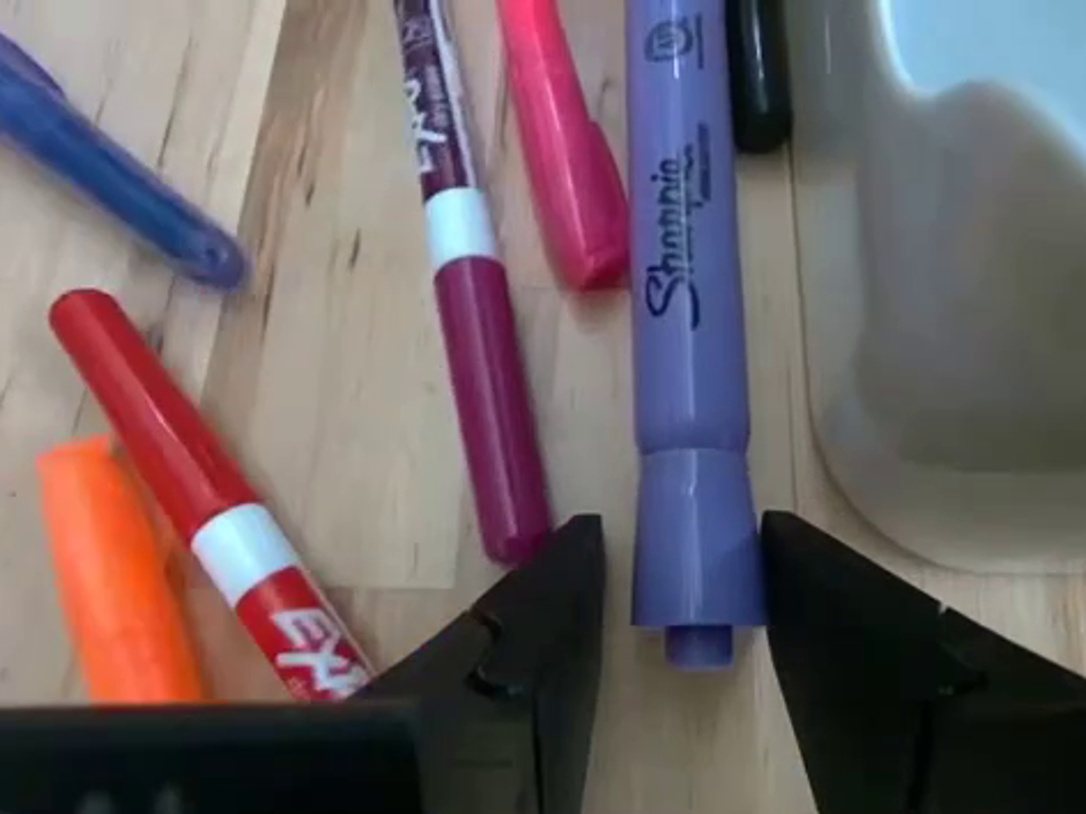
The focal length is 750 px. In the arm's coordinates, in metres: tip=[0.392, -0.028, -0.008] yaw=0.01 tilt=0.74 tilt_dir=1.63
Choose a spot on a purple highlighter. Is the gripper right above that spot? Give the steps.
Purple highlighter: at (691, 346)
Where the gripper would land: (693, 543)
Error right in the image ~ 0.000 m
Error up in the image ~ 0.024 m
Image right, in the arm's axes = (cos(yaw), sin(yaw)) = (cos(0.01), sin(0.01)) = (1.000, 0.010)
Image up, in the arm's axes = (-sin(yaw), cos(yaw)) = (-0.010, 1.000)
Move = error right * image right + error up * image up = 0.000 * (1.000, 0.010) + 0.024 * (-0.010, 1.000) = (0.000, 0.024) m
New position = tip + move = (0.392, -0.028) + (0.000, 0.024) = (0.392, -0.004) m
Length of the move = sqrt(0.000**2 + 0.024**2) = 0.024 m
Lined up (within 0.02 m)? 0.024 >= 0.02, so no
